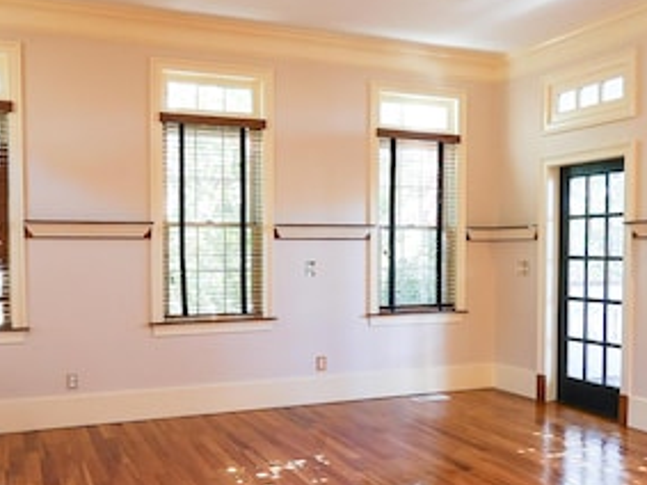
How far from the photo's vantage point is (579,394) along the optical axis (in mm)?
5570

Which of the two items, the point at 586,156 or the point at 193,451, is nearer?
the point at 193,451

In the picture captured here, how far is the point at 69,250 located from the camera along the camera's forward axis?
190 inches

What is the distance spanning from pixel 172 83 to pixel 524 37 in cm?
280

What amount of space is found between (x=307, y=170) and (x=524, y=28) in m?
1.96

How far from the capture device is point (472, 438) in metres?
4.63

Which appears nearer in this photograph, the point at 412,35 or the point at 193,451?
the point at 193,451

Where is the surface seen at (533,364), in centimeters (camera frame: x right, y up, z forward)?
(175, -103, 589)

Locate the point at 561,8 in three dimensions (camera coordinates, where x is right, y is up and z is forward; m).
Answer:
(1.64, 1.61, 5.08)

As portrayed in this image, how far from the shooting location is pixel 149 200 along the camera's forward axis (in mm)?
5039

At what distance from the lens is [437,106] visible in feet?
20.5

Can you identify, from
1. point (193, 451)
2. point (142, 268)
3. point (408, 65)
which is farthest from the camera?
point (408, 65)

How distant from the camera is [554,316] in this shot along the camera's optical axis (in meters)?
5.81

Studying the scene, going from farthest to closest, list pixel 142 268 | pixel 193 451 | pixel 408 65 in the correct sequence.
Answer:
pixel 408 65 > pixel 142 268 > pixel 193 451

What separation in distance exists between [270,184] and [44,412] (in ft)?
7.70

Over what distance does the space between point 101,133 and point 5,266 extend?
113cm

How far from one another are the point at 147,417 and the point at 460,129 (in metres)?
3.56

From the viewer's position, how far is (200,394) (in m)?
5.18

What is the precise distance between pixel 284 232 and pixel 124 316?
138 centimetres

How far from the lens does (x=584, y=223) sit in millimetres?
5633

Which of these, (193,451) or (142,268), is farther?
(142,268)

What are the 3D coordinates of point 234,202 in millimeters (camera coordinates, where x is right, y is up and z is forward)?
(-694, 297, 5385)

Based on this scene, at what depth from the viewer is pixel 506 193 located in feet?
20.6
